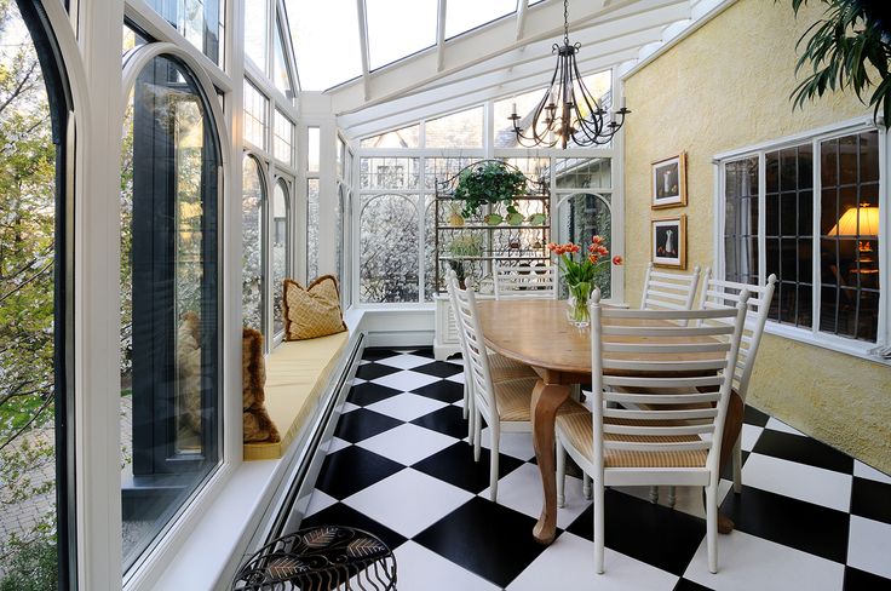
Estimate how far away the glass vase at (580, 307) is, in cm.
262.9
